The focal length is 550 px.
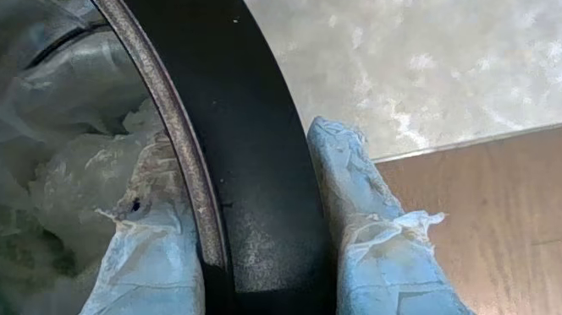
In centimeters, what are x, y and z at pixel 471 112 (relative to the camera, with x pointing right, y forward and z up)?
(21.9, 67.5, 5.2)

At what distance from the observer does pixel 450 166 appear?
66.4 centimetres

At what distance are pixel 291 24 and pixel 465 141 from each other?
0.809 feet

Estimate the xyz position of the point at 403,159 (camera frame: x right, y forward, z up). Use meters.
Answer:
(0.139, 0.660, -0.003)

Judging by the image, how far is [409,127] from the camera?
66.5 centimetres

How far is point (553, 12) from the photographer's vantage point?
0.706 meters

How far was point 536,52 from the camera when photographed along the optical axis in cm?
69.5

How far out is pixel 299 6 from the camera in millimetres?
677

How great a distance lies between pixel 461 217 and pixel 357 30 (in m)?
0.251

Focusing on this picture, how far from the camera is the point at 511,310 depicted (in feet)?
2.121

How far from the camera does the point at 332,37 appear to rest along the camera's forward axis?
2.214 ft

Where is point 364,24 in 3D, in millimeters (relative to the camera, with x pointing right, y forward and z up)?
(97, 681, 160)

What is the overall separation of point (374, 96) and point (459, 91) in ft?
0.328

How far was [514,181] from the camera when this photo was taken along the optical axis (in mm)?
668

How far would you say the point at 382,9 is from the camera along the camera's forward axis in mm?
687
